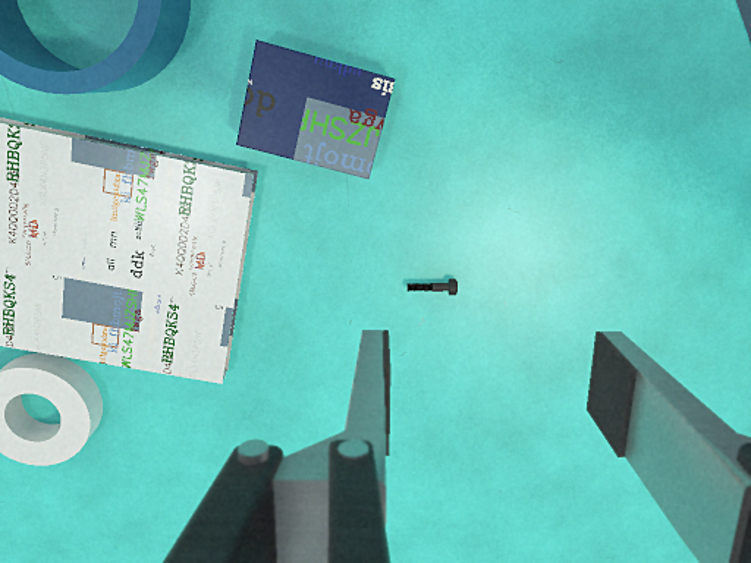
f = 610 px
The box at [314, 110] lies roughly 18.9 cm from the fingertips.
The spot at [531, 486] lies roughly 28.6 cm from the fingertips.
The bolt lies roughly 19.8 cm from the fingertips.
The roll of tape seen at [63, 393] lies roughly 28.9 cm from the fingertips.
The book lies roughly 24.3 cm from the fingertips.
The spot at [97, 156] lies roughly 24.7 cm from the fingertips.
